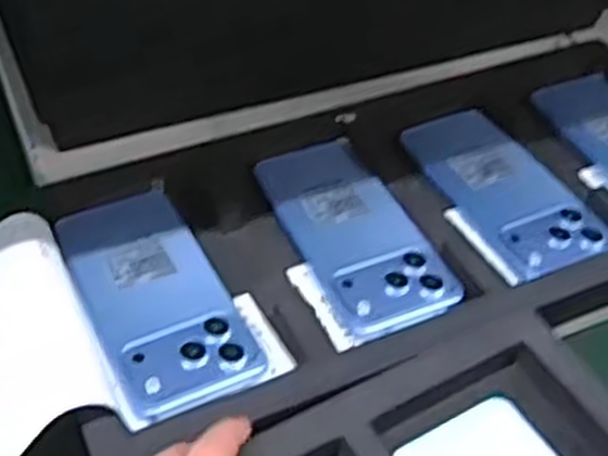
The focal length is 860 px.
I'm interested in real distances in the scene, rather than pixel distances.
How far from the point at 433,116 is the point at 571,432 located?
0.265m

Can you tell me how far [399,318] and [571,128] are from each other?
0.224 metres

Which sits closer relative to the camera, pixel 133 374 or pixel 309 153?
pixel 133 374

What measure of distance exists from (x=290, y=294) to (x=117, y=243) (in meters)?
0.107

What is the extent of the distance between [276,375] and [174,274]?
86 mm

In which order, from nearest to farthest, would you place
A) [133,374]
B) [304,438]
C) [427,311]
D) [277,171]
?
[304,438] → [133,374] → [427,311] → [277,171]

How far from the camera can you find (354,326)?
49.2 centimetres

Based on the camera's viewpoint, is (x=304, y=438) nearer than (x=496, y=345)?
Yes

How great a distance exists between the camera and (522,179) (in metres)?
0.576

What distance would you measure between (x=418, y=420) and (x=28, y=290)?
21.5cm

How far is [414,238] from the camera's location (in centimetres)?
53.0

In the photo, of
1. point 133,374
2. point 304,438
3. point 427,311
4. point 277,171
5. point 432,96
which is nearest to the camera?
point 304,438

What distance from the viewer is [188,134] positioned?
63.3cm

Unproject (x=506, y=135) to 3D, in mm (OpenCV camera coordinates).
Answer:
(145, -66, 613)

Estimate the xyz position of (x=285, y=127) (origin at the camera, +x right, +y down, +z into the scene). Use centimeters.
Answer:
(-1.3, -6.9, 59.5)

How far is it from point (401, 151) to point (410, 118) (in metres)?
0.031

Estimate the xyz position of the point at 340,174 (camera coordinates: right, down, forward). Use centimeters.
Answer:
(2.4, -3.6, 57.1)

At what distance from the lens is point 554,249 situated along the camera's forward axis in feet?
1.755

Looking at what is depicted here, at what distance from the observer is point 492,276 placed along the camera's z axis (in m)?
0.534

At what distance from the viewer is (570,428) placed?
17.23 inches

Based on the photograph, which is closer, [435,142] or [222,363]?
[222,363]

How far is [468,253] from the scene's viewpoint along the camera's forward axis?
0.549 m

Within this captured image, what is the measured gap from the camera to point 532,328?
0.459 m
